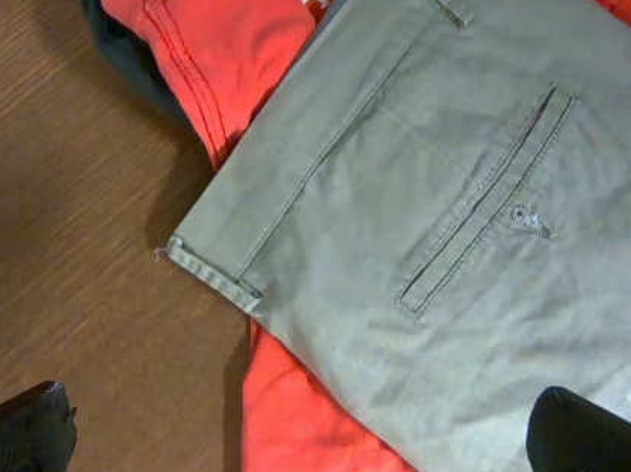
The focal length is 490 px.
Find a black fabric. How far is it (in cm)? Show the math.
Location: (126, 50)
Edge pixels: (104, 57), (139, 39)
Size in the image = sqrt((139 - 104)^2 + (57 - 39)^2) = 39 px
Physical size: about 1.8 cm
Distance from the camera = focal length * physical size / size in the image = 490 * 1.8 / 39 = 22.6 cm
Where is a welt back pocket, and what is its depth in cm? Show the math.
Location: (461, 239)
Edge pixels: (404, 309), (567, 93)
Size in the image = sqrt((567 - 404)^2 + (309 - 93)^2) = 271 px
Physical size: about 13.7 cm
Distance from the camera = focal length * physical size / size in the image = 490 * 13.7 / 271 = 24.8 cm
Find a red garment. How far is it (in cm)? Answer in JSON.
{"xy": [222, 21], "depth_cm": 21.3}
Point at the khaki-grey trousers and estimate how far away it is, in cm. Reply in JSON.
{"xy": [488, 217], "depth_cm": 23.8}
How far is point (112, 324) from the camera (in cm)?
24.5
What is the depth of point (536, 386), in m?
0.239
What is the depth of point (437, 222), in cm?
23.5
